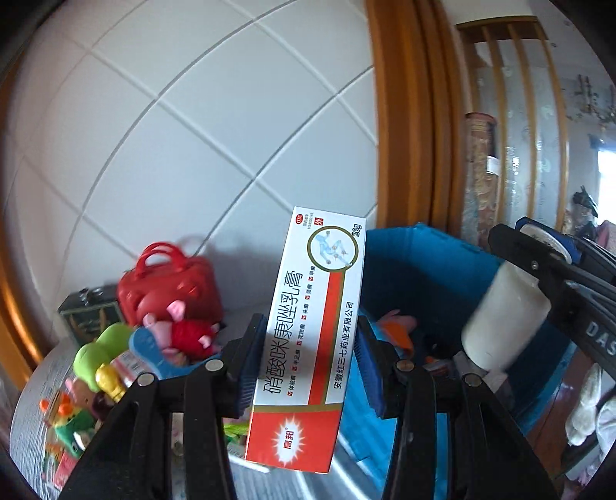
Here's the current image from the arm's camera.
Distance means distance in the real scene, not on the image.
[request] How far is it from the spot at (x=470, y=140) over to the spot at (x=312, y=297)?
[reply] It's about 129.5 cm.
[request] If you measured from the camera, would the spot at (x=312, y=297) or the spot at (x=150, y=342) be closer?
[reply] the spot at (x=312, y=297)
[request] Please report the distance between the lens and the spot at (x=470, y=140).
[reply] Roughly 88.4 cm.
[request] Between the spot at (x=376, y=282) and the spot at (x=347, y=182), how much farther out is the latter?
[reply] The spot at (x=347, y=182) is farther by 12.6 cm.
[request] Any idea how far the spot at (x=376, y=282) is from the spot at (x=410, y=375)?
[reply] About 62.7 cm.
